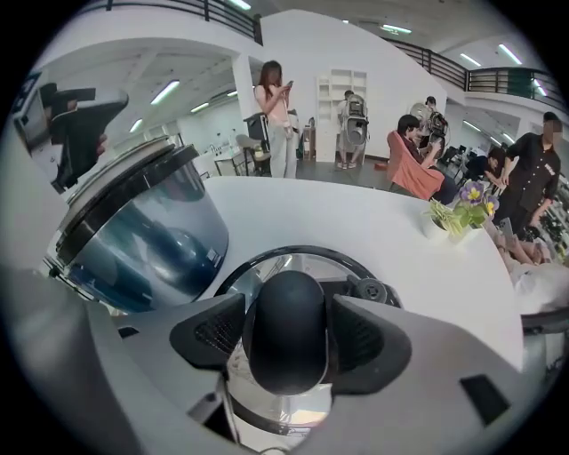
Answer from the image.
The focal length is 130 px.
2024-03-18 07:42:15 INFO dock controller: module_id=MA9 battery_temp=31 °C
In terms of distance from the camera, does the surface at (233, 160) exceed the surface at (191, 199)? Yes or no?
Yes
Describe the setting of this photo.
It is a bright, open indoor space with white walls, an upper railing and several people around.
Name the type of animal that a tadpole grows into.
A frog or toad
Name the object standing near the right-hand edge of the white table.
It is a small potted plant with purple and yellow flowers.
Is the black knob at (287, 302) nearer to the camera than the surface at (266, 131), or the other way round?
The black knob at (287, 302)
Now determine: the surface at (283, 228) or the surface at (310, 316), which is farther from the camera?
The surface at (283, 228)
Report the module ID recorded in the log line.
The module ID is MA9.
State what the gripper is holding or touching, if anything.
The gripper's jaws are on either side of a black, rounded handle on top of a clear lid.
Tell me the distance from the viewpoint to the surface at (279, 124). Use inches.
49.8 inches
